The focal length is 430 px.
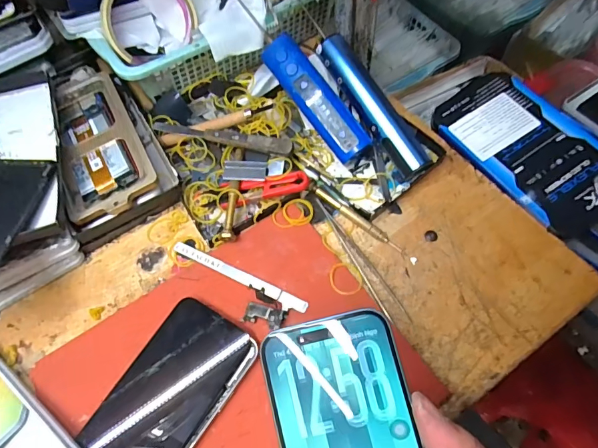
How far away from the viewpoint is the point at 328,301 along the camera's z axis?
350 mm

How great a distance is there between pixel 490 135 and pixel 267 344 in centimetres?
30.7

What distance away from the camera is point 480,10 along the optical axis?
24.80 inches

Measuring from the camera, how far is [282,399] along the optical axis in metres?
0.23

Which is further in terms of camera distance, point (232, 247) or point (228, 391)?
point (232, 247)

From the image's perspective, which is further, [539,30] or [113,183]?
[539,30]

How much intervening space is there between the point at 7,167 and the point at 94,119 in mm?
86

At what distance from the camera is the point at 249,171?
1.298ft

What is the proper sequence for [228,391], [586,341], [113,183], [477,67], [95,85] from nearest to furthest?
[228,391]
[113,183]
[95,85]
[586,341]
[477,67]

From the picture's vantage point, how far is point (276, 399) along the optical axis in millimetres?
227

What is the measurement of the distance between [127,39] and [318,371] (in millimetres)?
378

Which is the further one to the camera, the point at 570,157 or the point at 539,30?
the point at 539,30

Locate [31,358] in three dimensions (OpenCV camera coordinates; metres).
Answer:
(-0.215, 0.108, 0.346)

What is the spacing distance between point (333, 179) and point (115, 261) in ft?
0.69

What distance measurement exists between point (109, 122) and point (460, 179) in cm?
33.6

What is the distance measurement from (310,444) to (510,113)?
35.5 cm

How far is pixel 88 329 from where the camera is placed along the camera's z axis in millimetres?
356

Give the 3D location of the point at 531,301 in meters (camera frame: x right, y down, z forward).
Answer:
(0.186, 0.062, 0.342)

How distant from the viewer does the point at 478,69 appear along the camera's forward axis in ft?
1.83

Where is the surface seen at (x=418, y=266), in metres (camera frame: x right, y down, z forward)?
(0.102, 0.036, 0.365)

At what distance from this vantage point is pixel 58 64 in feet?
1.50

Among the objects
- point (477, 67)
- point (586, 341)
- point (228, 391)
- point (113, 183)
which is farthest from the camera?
point (477, 67)

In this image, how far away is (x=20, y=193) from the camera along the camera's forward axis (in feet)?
1.13
